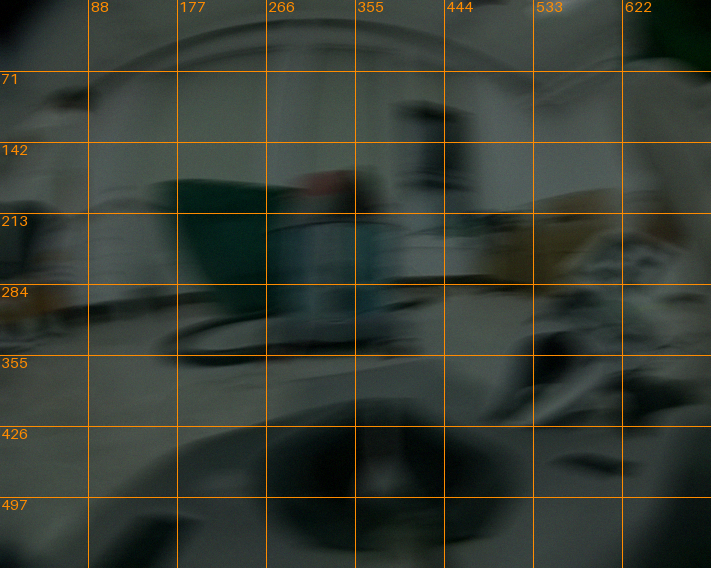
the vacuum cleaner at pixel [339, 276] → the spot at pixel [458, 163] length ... 221.1 centimeters
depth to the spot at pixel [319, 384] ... 36.0 centimeters
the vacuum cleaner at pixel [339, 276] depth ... 44.7 centimeters
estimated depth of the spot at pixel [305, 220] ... 43.6 centimeters
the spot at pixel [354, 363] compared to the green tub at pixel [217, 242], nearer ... the spot at pixel [354, 363]
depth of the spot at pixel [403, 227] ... 157.6 centimeters
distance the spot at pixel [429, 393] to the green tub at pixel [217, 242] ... 92.5 centimeters
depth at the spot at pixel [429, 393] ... 28.6 centimeters
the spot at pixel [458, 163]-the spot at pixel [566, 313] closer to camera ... the spot at pixel [566, 313]
